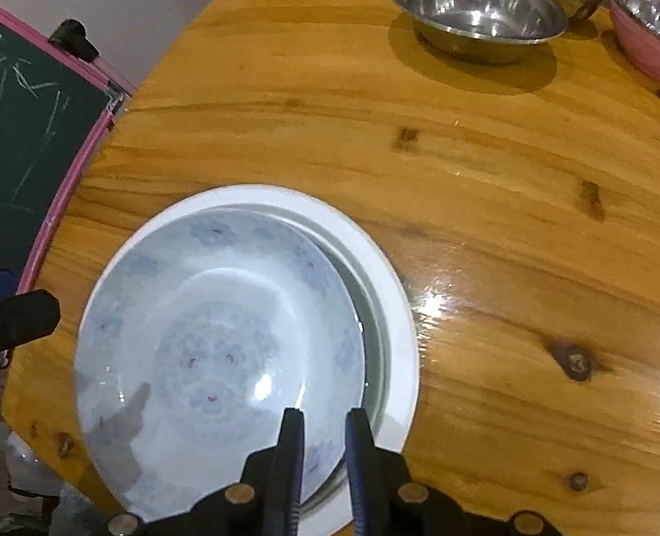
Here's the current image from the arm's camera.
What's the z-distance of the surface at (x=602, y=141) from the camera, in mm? 232 mm
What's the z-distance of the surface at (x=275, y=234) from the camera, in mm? 206 mm
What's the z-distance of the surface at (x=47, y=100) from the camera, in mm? 453 mm
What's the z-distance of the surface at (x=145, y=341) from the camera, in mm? 218 mm
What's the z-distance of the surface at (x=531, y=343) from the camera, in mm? 193 mm
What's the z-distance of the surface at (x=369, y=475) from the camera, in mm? 80 mm
